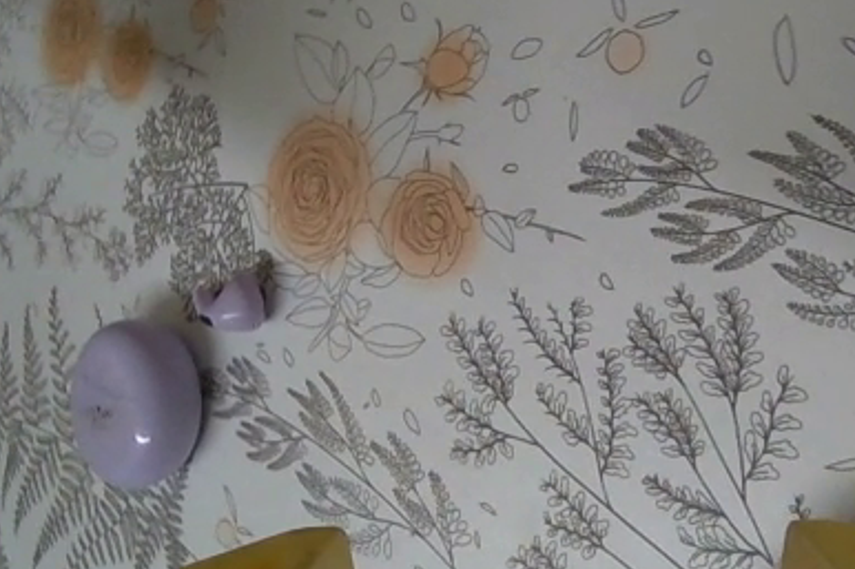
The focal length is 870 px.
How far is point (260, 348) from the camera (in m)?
0.244
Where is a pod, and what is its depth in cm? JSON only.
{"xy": [138, 401], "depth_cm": 24.1}
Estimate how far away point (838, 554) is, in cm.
8.0
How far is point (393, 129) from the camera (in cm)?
22.0
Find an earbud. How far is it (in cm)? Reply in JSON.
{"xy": [235, 295], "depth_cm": 23.5}
